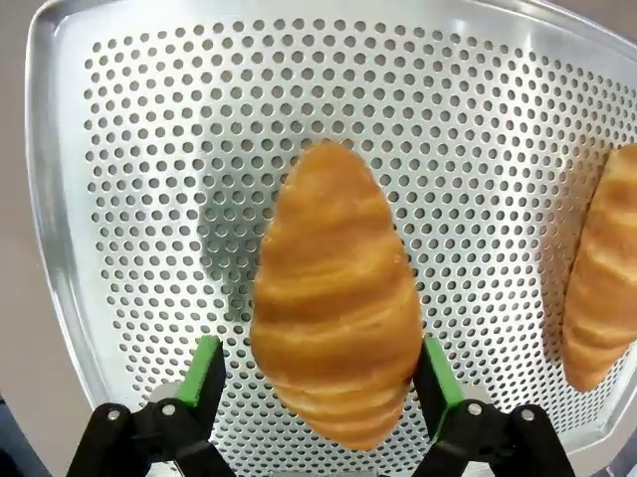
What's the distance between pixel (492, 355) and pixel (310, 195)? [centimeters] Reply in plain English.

The straight-line distance between pixel (492, 355) and pixel (310, 195) is 14.1 cm.

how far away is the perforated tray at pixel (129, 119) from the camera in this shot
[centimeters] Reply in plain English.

The z-distance from the camera to the perforated tray at pixel (129, 119) is 13.1 cm.

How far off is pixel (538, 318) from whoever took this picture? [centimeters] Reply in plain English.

Pixel (538, 318) has a depth from the camera of 17.5 cm.

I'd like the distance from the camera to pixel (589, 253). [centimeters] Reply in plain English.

Measured from the camera, pixel (589, 253) is 14.3 cm away.

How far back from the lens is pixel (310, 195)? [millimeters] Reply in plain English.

Pixel (310, 195) appears at a camera distance of 118 mm.

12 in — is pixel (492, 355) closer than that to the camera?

yes

